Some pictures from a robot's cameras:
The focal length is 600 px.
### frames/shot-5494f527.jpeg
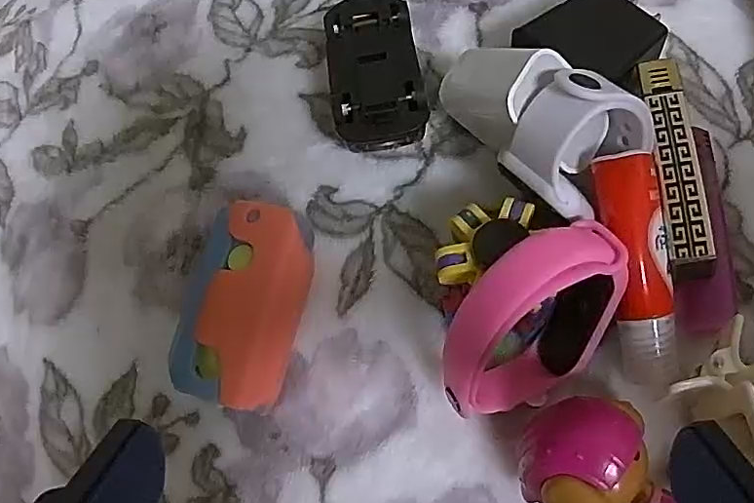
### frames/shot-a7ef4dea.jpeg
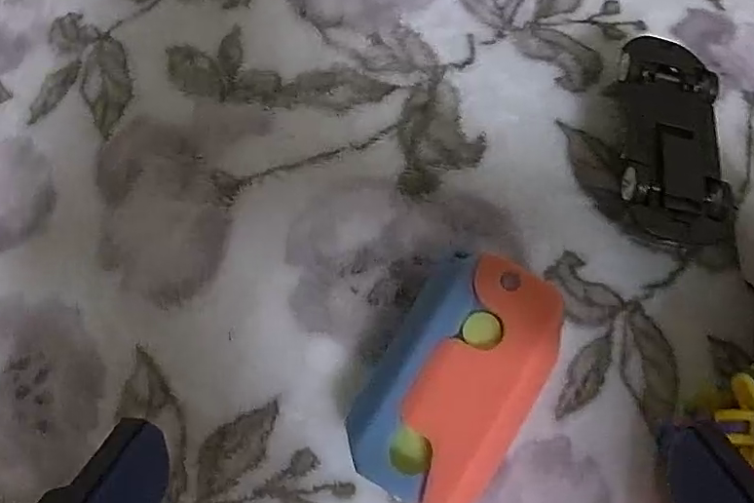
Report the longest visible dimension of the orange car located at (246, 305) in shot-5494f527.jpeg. 6.8 centimetres
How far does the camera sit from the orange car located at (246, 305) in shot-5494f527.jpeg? 18.6 centimetres
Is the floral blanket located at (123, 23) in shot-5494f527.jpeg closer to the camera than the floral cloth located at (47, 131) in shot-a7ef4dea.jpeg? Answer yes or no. no
